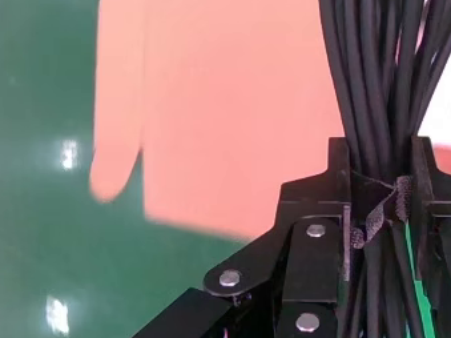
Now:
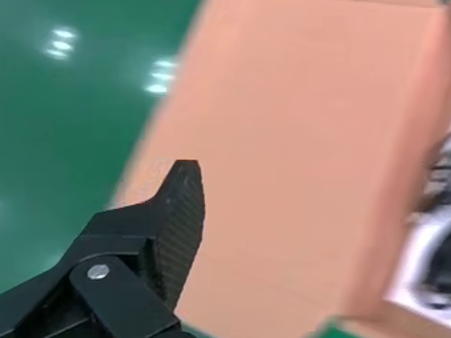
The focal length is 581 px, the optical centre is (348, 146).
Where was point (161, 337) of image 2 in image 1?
on the gripper
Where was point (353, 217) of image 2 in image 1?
hidden
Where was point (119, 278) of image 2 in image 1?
on the gripper
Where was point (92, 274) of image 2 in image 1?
on the gripper
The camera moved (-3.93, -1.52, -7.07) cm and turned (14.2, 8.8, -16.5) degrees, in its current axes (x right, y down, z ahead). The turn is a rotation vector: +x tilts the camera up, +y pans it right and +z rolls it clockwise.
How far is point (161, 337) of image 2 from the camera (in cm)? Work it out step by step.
In image 1: it moves with the camera, so can't triangulate
Estimated depth ≈ 9.0 cm
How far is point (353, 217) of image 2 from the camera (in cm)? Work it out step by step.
In image 1: hidden, so can't triangulate
Estimated depth ≈ 39.7 cm
